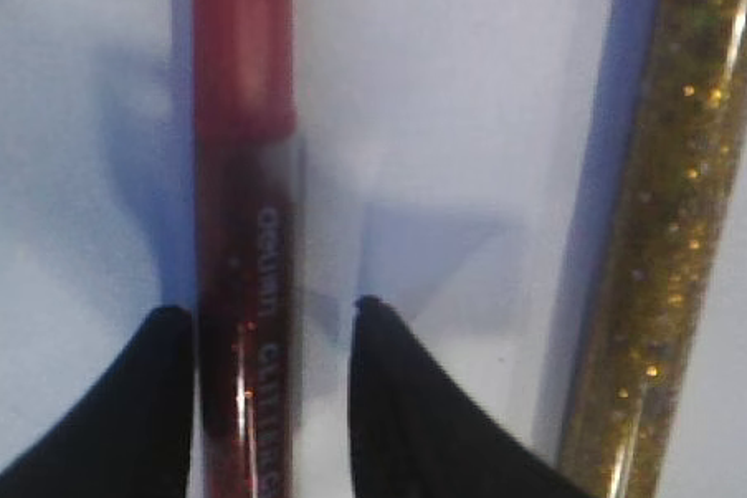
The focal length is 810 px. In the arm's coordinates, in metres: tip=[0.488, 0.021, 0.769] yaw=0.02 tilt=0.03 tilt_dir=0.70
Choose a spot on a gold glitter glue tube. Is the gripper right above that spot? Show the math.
Gold glitter glue tube: pixel (718, 2)
Going straight down, the gripper lands at: (274, 363)
Offset right in the picture ≈ 0.055 m
Offset up in the picture ≈ 0.054 m
Picture right, in the arm's axes = (cos(yaw), sin(yaw)) = (cos(0.02), sin(0.02)) = (1.000, 0.020)
Picture up, in the arm's axes = (-sin(yaw), cos(yaw)) = (-0.020, 1.000)
Move = offset right × picture right + offset up × picture up = 0.055 × (1.000, 0.020) + 0.054 × (-0.020, 1.000) = (0.054, 0.055) m
New position = tip + move = (0.488, 0.021) + (0.054, 0.055) = (0.542, 0.076) m
Distance to move = √(0.054² + 0.055²) = 0.077 m
Lined up (within 0.02 m)? 0.077 ≥ 0.02, so no
